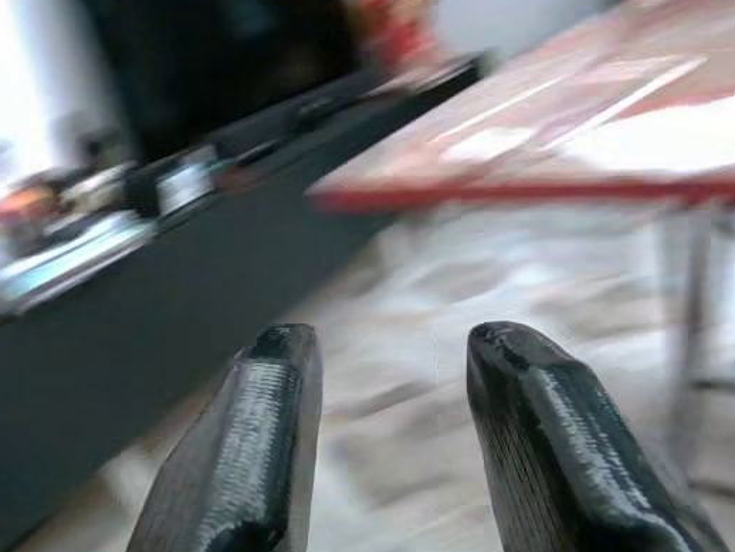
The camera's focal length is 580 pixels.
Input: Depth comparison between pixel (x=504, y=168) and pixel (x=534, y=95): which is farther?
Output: Pixel (x=534, y=95)
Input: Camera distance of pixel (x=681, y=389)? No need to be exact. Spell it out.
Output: Eighty-three centimetres
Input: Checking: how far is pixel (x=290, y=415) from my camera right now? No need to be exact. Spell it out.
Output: Seven centimetres
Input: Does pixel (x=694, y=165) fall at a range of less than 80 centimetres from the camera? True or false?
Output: True
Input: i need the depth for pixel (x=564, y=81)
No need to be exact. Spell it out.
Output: Fifty-eight centimetres
